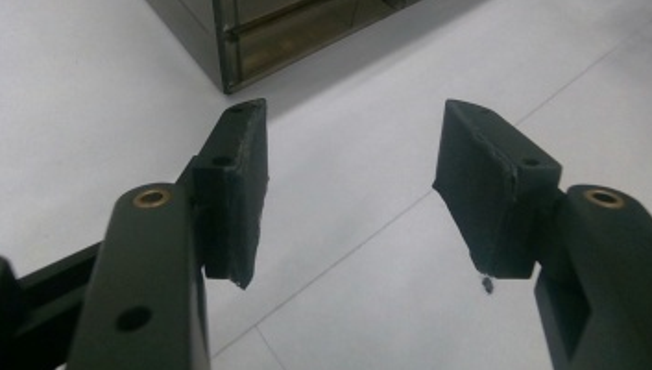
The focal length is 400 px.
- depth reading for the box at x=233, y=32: 0.158 m.
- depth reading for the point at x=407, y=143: 0.192 m.
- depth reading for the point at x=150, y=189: 0.080 m.
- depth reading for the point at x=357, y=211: 0.171 m.
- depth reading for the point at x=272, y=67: 0.194 m.
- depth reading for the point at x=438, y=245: 0.170 m.
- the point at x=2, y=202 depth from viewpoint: 0.150 m.
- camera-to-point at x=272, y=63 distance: 0.192 m.
